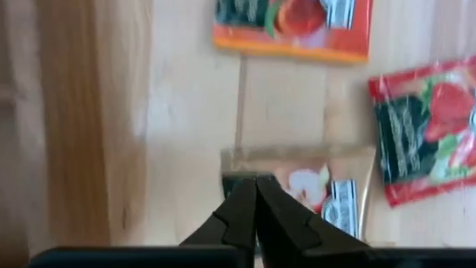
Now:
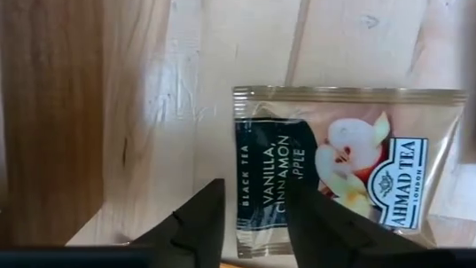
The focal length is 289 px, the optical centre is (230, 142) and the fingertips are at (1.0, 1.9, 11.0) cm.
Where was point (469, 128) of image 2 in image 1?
[373, 176]
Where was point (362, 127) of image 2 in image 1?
[311, 175]
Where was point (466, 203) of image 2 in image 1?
[382, 228]
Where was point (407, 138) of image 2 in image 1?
[341, 181]
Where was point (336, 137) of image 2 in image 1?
[295, 184]
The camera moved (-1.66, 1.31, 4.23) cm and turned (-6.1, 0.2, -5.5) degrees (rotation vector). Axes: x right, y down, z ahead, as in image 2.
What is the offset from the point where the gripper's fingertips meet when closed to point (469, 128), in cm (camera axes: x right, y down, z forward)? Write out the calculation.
In image 1: (373, 176)
Lens distortion: small
With the camera's turn undone = (373, 176) rotated by (6.1, -0.2, 5.5) degrees = (368, 158)
Disparity in x = 368 - 469 = -101 px
Pixels from centre = 368 - 230 = 138 px
Depth = (focal length · move right - pixels from centre · move ahead) / disparity = (289 · (-1.66) - 138 · 4.23) / (-101) = (-479.74 - 583.74) / (-101) = -1063.48 / (-101) = 10.5 cm
Right of the camera = (x - centre x) · depth / focal length = (469 - 230) · 10.5 / 289 = 8.7 cm
Down from the camera = (y - centre y) · depth / focal length = (128 - 142) · 10.5 / 289 = -0.5 cm
Offset = (right, down, depth) - fingertips = (8.7, -0.5, 10.5) - (1.0, 1.9, 11.0) = (7.7, -2.4, -0.5) cm
Between the fingers? no
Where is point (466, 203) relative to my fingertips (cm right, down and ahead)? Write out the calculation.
In image 1: (382, 228)
Lens distortion: small
With the camera's turn undone = (382, 228) rotated by (6.1, -0.2, 5.5) degrees = (369, 209)
Disparity in x = 369 - 466 = -97 px
Pixels from centre = 369 - 230 = 139 px
Depth = (focal length · move right - pixels from centre · move ahead) / disparity = (289 · (-1.66) - 139 · 4.23) / (-97) = (-479.74 - 587.97) / (-97) = -1067.71 / (-97) = 11.0 cm
Right of the camera = (x - centre x) · depth / focal length = (466 - 230) · 11.0 / 289 = 9.0 cm
Down from the camera = (y - centre y) · depth / focal length = (203 - 142) · 11.0 / 289 = 2.3 cm
Offset = (right, down, depth) - fingertips = (9.0, 2.3, 11.0) - (1.0, 1.9, 11.0) = (8.0, 0.4, 0.0) cm
Between the fingers? no
